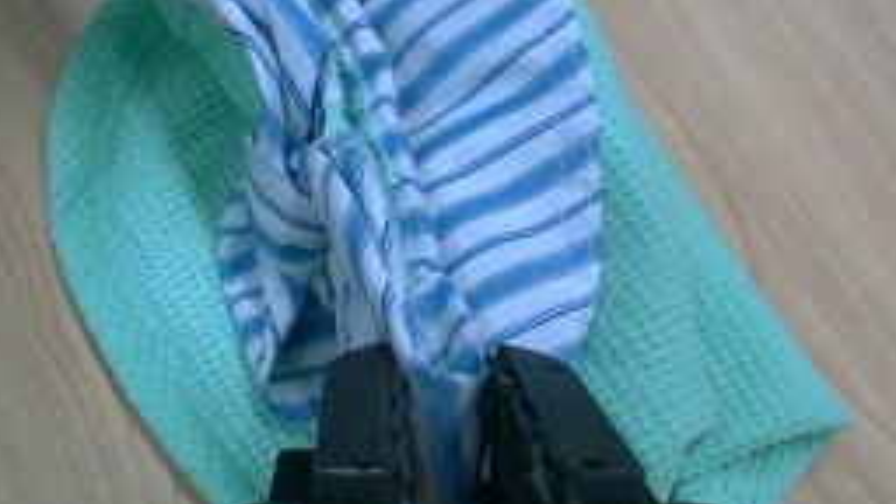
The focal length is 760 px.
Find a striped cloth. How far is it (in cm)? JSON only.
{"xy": [411, 222], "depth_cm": 10.1}
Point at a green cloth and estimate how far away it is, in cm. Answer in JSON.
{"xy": [726, 411], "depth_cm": 14.2}
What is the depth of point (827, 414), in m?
0.14
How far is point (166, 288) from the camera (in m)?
0.15
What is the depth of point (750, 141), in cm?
18.4
